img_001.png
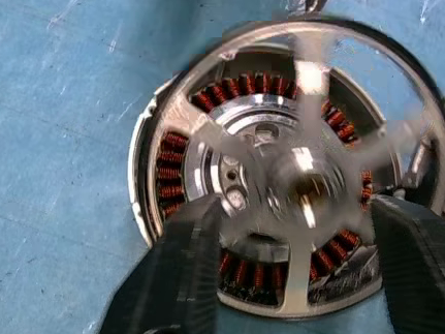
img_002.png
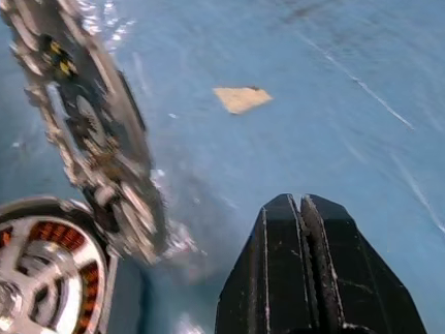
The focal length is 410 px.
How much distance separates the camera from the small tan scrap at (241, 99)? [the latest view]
23.3 cm
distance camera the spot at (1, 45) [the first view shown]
17.3 cm
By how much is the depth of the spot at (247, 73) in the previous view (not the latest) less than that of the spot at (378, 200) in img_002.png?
3.4 cm
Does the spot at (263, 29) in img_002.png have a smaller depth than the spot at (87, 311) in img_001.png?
No
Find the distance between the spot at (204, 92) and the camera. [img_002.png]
24.4 cm
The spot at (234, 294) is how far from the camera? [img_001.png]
11.6 cm
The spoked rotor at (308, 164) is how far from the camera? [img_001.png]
10.9 cm
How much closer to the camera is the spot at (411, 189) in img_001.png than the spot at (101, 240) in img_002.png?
4.5 cm
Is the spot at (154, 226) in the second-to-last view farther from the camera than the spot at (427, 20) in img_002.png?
No
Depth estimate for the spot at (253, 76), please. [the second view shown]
24.4 cm
